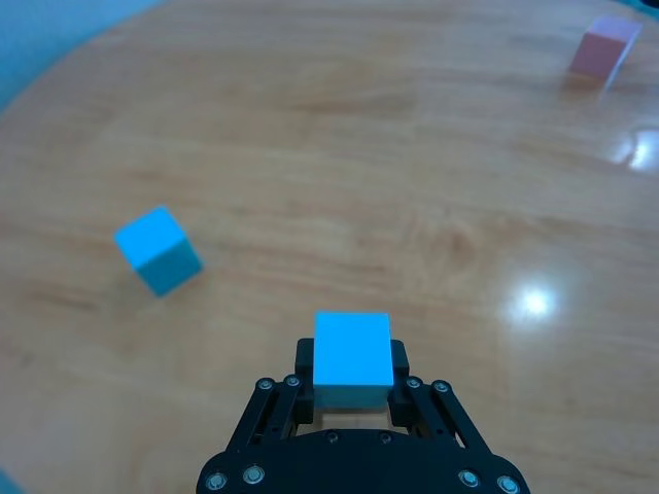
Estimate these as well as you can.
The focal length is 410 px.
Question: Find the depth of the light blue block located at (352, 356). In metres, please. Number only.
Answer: 0.146

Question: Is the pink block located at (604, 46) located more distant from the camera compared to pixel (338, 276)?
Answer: yes

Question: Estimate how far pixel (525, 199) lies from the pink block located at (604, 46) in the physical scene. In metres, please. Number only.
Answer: 0.155

